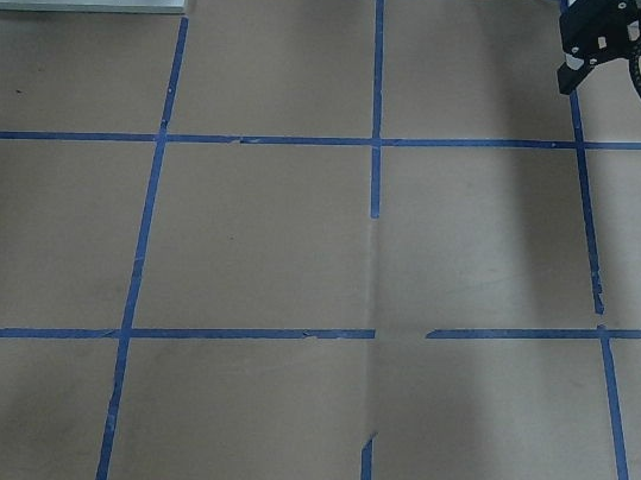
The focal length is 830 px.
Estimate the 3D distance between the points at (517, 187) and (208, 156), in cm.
35.5
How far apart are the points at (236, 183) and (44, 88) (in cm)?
27.2
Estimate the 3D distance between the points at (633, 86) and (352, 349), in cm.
48.0
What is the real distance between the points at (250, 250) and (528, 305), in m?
0.306
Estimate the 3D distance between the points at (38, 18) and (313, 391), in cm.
60.6
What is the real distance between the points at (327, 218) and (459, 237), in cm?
14.7
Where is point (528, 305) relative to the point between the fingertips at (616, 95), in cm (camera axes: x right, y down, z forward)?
-3.8, 18.6, 25.8
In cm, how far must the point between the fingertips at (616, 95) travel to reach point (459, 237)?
33.6
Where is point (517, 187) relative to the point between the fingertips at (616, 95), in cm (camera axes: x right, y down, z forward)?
-4.2, 5.9, 33.2
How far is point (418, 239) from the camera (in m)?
0.909
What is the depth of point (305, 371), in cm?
82.7
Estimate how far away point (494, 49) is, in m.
1.048
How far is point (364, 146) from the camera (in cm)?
96.7
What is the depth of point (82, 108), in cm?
97.4
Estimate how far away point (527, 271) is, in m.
0.893
